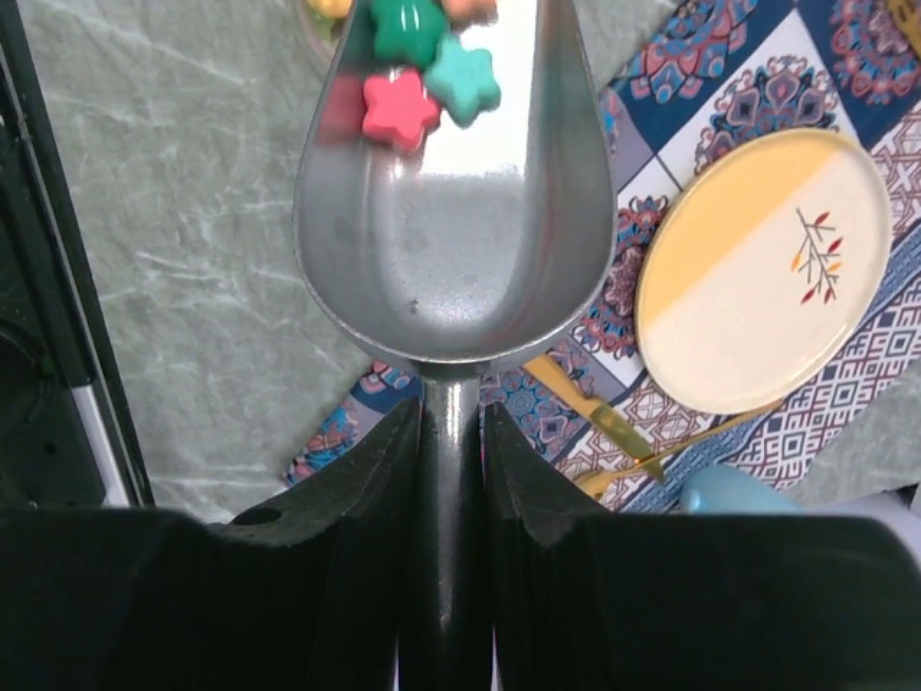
**Range to the metal scoop (mm)?**
157

**Width of the yellow-and-white plate greater than 160 millimeters?**
Yes.

**Tell me how far it is between the metal scoop at (455, 255) and the yellow-and-white plate at (763, 274). (Unit: mm)**
319

